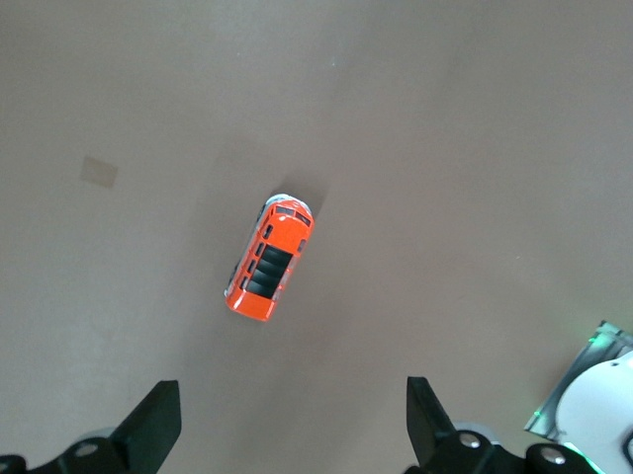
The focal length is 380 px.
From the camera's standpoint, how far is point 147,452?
0.122 metres

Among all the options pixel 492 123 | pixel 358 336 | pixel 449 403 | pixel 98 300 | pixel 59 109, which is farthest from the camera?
pixel 449 403

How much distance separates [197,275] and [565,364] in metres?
0.516

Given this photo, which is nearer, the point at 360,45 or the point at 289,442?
the point at 360,45

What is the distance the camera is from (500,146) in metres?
0.424

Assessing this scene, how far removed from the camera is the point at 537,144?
1.417 feet

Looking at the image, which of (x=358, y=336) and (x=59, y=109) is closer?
(x=59, y=109)

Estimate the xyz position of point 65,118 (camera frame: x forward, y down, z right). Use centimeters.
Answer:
(33.6, -10.9, -22.5)

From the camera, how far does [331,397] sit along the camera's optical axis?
0.477 metres

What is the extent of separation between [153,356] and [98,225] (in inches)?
6.05

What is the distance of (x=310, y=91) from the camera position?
1.211 feet

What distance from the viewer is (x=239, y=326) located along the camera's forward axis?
426 millimetres

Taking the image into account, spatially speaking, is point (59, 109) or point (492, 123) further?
point (492, 123)

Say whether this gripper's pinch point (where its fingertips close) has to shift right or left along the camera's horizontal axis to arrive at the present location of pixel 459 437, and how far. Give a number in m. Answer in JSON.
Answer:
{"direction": "right", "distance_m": 0.049}

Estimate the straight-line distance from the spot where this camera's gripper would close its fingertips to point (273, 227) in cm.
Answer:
20.5

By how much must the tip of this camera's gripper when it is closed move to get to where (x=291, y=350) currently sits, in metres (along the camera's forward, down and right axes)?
(0.283, 0.065, -0.023)

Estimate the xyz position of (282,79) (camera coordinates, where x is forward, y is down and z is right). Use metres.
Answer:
(0.361, -0.153, -0.035)

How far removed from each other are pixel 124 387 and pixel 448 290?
0.389 m

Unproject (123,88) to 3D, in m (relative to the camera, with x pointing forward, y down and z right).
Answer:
(0.338, -0.136, -0.175)

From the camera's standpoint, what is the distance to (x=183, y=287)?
0.401 metres

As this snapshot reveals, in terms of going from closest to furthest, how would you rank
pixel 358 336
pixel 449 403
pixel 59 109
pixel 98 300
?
1. pixel 59 109
2. pixel 98 300
3. pixel 358 336
4. pixel 449 403

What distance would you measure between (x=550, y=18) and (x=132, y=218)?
0.471m

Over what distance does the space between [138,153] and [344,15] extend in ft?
0.760

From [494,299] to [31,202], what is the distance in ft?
1.692

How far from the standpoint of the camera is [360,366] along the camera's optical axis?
0.472 meters

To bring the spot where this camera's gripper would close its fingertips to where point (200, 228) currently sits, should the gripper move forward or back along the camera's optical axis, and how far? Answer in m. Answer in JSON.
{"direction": "forward", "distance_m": 0.223}

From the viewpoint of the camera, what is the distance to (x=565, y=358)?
536 mm
